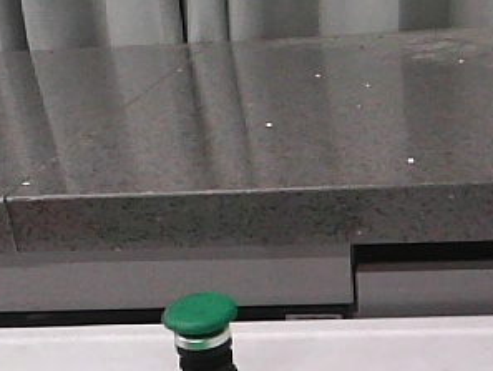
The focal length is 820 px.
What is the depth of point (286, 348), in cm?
53.0
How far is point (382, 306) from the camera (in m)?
0.566
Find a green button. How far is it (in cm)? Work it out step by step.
Pixel: (206, 313)
Opposite edges: (163, 314), (234, 314)
Apparent size = 234 - 163 = 71 px
Real size ≈ 3.7 cm
Depth = focal length * real size / apparent size = 820 * 3.7 / 71 = 42.7 cm
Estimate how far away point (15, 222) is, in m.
0.540
